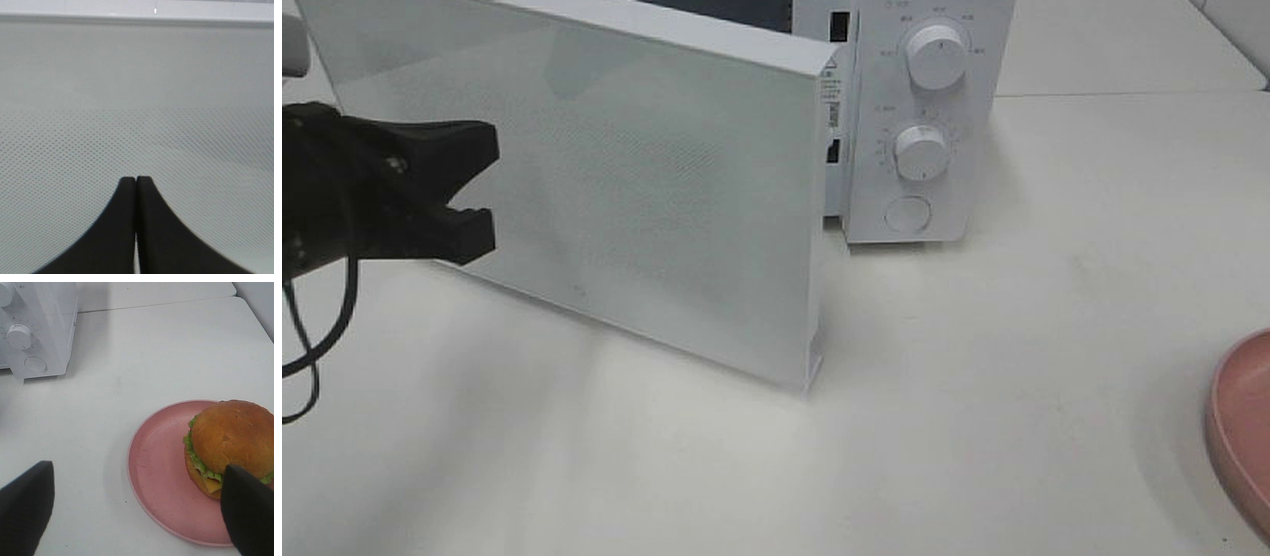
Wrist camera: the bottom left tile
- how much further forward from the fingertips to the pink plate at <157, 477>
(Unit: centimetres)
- 22.3 cm
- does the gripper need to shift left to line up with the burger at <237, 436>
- no
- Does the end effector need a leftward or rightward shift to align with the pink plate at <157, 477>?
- right
